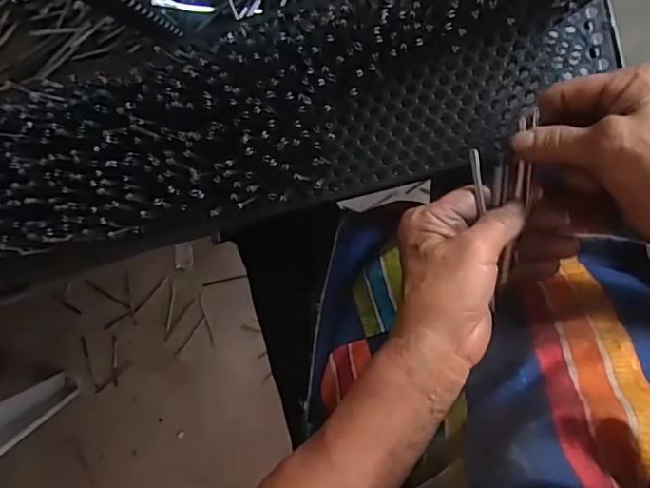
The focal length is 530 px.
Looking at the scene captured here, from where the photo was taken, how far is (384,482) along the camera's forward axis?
1.039 ft

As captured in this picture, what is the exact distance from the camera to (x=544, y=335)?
1.046 ft

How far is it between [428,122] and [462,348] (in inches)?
6.37

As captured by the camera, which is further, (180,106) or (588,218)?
(588,218)

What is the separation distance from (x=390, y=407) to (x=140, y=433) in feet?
2.981

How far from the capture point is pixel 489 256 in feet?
0.983

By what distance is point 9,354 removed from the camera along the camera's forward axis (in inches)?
41.85

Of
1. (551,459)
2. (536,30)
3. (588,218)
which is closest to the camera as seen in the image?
(551,459)

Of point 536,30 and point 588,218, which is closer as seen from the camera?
point 536,30

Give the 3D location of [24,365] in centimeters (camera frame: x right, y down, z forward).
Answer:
(-59.1, 23.8, 110.1)

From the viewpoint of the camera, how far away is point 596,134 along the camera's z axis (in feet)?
0.939

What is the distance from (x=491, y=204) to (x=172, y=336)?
2.724 feet

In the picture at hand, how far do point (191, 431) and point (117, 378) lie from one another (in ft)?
0.578

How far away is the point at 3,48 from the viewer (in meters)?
0.497

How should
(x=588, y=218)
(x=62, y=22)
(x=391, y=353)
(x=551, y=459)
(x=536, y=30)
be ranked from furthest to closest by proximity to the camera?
(x=62, y=22), (x=588, y=218), (x=536, y=30), (x=391, y=353), (x=551, y=459)

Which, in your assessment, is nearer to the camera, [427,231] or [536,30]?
[427,231]

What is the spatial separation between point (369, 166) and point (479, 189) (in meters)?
0.085

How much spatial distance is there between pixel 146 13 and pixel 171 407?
0.862 meters

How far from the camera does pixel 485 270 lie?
0.976ft

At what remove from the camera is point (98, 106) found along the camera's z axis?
36.5 cm

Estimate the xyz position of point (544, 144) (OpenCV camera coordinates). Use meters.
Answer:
(0.130, -0.059, 0.306)

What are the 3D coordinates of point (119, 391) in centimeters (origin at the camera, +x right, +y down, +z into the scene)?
(-39.3, 28.1, 106.6)

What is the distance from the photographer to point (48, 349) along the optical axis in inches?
44.92
